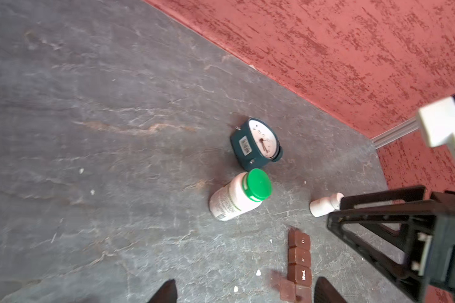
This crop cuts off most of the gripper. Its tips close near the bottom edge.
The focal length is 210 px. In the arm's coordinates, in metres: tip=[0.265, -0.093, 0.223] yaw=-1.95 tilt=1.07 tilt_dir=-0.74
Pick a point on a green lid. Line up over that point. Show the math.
Green lid: at (257, 186)
Where the gripper would land: (147, 292)
Offset right in the image ~ 0.090 m
Offset up in the image ~ 0.114 m
Image right, in the arm's axes = (cos(yaw), sin(yaw)) = (cos(-1.95), sin(-1.95)) = (-0.370, -0.929)
Image up, in the arm's axes = (-sin(yaw), cos(yaw)) = (0.929, -0.370)
Move = offset right * image right + offset up * image up = 0.090 * (-0.370, -0.929) + 0.114 * (0.929, -0.370) = (0.073, -0.126) m
Goal = tip + move = (0.265, -0.093) + (0.073, -0.126) = (0.338, -0.219) m
Distance to move = sqrt(0.073**2 + (-0.126)**2) = 0.146 m
Lined up before the move (within 0.02 m)? 0.146 >= 0.02, so no
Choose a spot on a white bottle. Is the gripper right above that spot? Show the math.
White bottle: at (238, 198)
Where the gripper would land: (147, 292)
Offset right in the image ~ 0.078 m
Offset up in the image ~ 0.104 m
Image right, in the arm's axes = (cos(yaw), sin(yaw)) = (cos(-1.95), sin(-1.95)) = (-0.370, -0.929)
Image up, in the arm's axes = (-sin(yaw), cos(yaw)) = (0.929, -0.370)
Move = offset right * image right + offset up * image up = 0.078 * (-0.370, -0.929) + 0.104 * (0.929, -0.370) = (0.068, -0.111) m
Goal = tip + move = (0.265, -0.093) + (0.068, -0.111) = (0.333, -0.204) m
Distance to move = sqrt(0.068**2 + (-0.111)**2) = 0.130 m
Lined up (within 0.02 m)? 0.130 >= 0.02, so no
